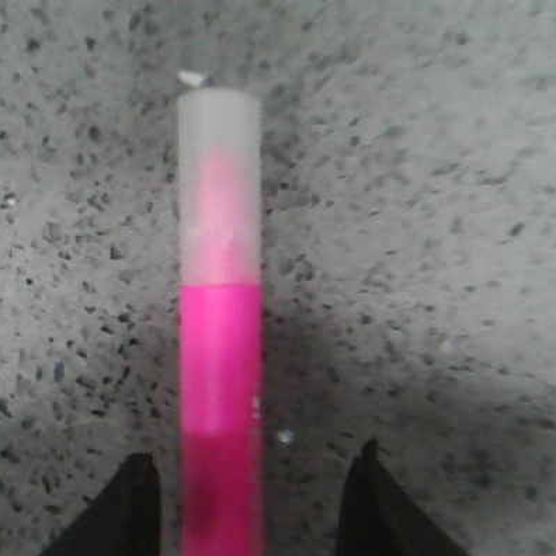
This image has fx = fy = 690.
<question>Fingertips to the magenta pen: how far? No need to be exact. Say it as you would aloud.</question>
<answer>fifteen millimetres</answer>
